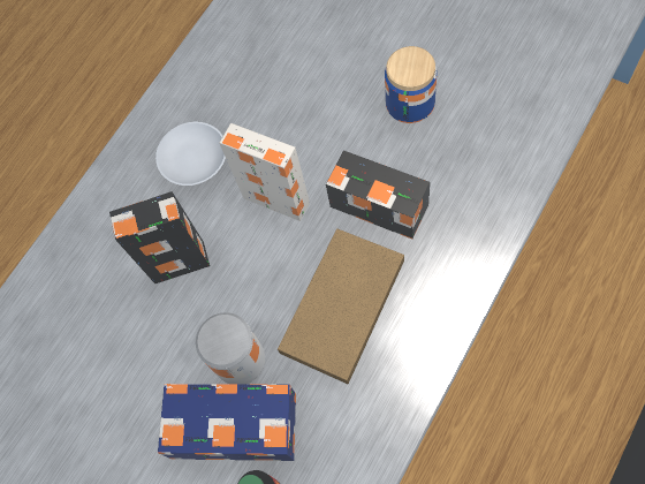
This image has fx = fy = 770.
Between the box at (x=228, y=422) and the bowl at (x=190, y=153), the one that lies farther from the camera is the bowl.
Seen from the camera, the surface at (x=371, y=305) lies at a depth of 1064 millimeters.
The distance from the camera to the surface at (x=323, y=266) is 1093 millimeters.
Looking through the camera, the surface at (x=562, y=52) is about 1220 millimeters away.
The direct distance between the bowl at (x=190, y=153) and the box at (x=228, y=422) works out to 445 millimeters.
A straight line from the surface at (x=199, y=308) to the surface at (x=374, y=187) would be 308 millimeters long.
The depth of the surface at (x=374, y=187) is 1077 millimeters.
